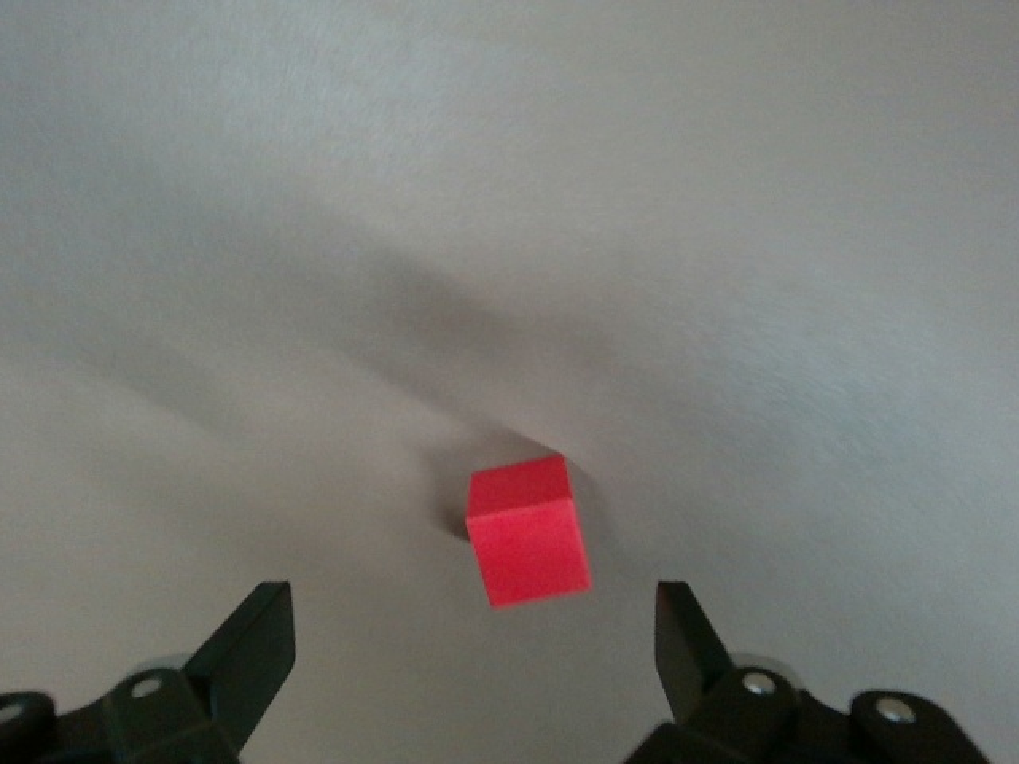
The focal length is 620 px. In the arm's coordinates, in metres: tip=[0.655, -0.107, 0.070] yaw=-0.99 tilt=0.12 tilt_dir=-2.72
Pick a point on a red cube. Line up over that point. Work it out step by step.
Red cube: pixel (521, 510)
Going straight down, the gripper lands at: (481, 580)
Error right in the picture ≈ 0.013 m
Error up in the picture ≈ 0.023 m
Picture right, in the arm's axes = (cos(yaw), sin(yaw)) = (cos(-0.99), sin(-0.99)) = (0.549, -0.836)
Picture up, in the arm's axes = (-sin(yaw), cos(yaw)) = (0.836, 0.549)
Move = error right × picture right + error up × picture up = 0.013 × (0.549, -0.836) + 0.023 × (0.836, 0.549) = (0.026, 0.002) m
Goal = tip + move = (0.655, -0.107) + (0.026, 0.002) = (0.681, -0.105) m
Length of the move = √(0.026² + 0.002²) = 0.026 m
Lined up before the move (within 0.02 m)? 0.026 ≥ 0.02, so no
